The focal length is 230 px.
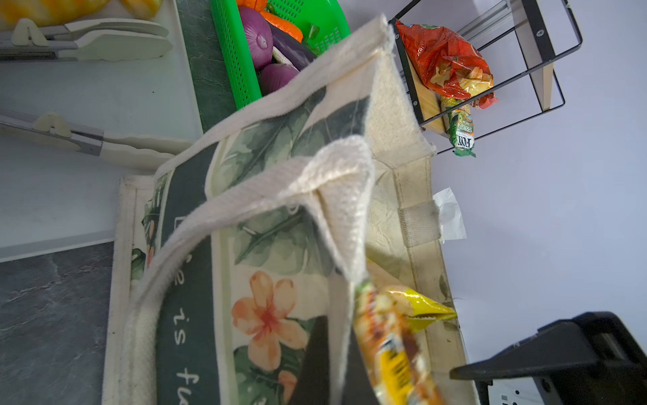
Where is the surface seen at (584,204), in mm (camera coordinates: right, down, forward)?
(617, 10, 546)

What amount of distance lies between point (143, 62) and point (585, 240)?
0.920m

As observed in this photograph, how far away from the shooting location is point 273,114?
0.107 m

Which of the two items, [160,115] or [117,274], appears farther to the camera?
[160,115]

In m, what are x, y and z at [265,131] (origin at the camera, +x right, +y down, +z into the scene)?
(-0.030, -0.030, 0.108)

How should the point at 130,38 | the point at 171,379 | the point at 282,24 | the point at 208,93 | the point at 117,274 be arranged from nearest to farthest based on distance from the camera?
the point at 171,379
the point at 117,274
the point at 130,38
the point at 208,93
the point at 282,24

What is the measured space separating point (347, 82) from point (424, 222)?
0.176m

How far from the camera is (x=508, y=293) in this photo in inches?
25.91

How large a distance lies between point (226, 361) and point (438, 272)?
0.195 metres

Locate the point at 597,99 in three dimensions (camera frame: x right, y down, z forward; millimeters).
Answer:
(621, -217, 523)

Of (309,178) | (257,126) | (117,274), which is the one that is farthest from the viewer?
(117,274)

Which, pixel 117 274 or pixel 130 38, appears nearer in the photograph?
pixel 117 274

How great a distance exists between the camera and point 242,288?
10.1cm

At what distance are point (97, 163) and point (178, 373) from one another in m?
0.206

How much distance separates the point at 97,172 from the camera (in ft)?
0.713

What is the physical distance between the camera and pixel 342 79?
0.273 ft

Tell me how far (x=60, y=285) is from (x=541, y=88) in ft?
2.413

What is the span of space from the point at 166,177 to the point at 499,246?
801 millimetres

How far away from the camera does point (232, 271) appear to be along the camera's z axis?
0.103 m

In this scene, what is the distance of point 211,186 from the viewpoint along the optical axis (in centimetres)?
12.4

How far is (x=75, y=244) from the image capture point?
0.651 ft

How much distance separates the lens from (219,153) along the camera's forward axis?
4.98 inches

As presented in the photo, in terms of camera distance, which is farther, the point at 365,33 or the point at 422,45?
the point at 422,45
